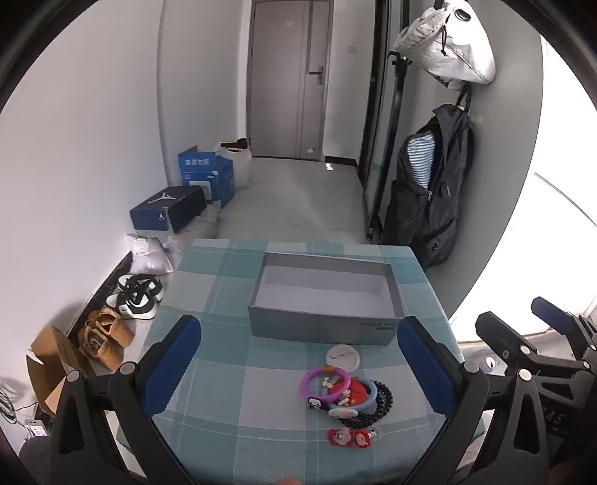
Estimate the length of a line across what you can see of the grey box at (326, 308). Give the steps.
Physical size ~ 11.6 cm
Edge pixels: (323, 343), (331, 257)
Apparent size = sqrt((331 - 323)**2 + (343 - 257)**2) = 86 px
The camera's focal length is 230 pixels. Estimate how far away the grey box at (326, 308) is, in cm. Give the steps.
Distance = focal length * physical size / apparent size = 230 * 11.6 / 86 = 31.0 cm
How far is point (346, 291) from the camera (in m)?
0.343
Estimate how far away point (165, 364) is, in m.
0.067
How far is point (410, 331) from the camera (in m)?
0.090
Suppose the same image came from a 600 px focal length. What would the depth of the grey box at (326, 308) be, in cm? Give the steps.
Distance = focal length * physical size / apparent size = 600 * 11.6 / 86 = 80.9 cm
